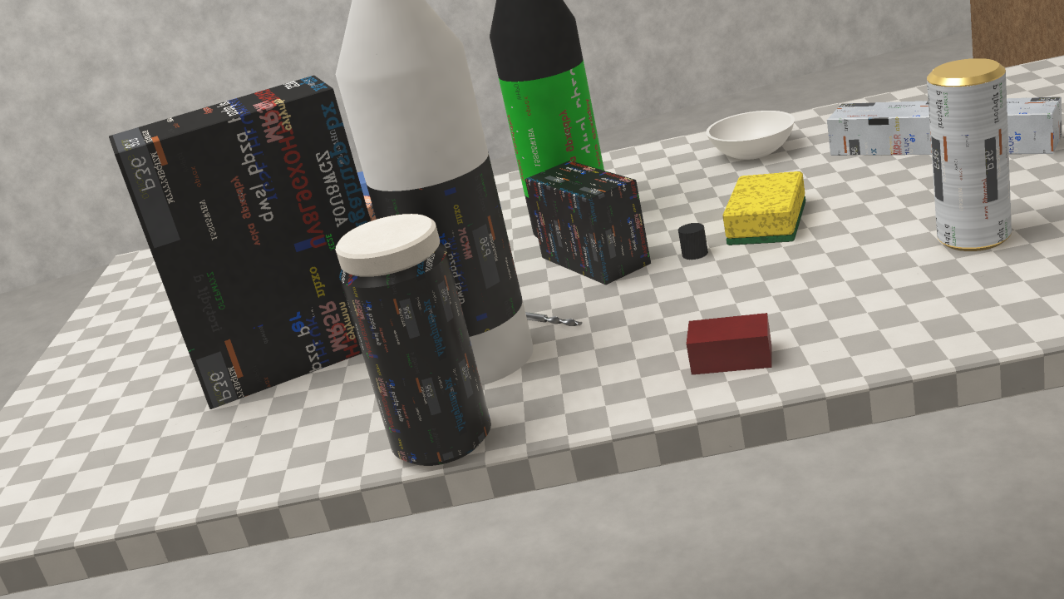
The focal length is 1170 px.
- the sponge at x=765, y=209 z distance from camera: 95 centimeters.
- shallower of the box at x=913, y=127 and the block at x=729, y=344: The block.
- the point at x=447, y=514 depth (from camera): 195 centimeters.
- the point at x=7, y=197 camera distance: 335 centimeters.
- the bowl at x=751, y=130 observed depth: 119 centimeters.
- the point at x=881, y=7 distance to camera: 372 centimeters.
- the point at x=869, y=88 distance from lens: 349 centimeters.
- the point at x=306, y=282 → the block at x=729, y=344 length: 33 centimeters.
